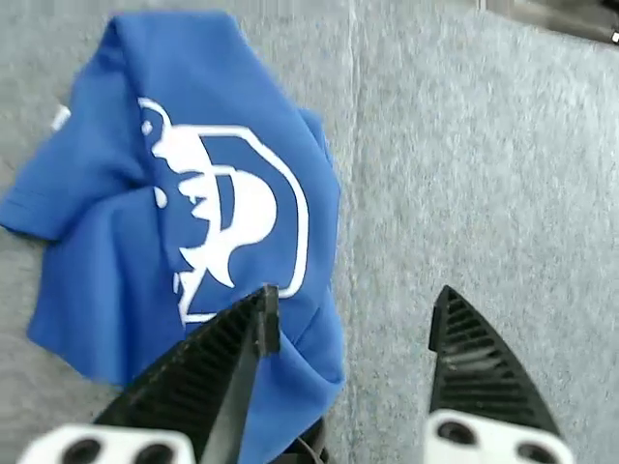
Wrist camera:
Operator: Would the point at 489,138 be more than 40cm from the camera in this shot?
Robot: no
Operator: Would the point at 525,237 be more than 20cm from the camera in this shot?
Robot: yes
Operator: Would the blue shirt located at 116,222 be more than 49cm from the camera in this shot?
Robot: no
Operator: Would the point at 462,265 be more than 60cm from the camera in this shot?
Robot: no
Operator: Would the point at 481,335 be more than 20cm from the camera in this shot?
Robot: no
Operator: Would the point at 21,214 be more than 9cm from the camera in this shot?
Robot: yes
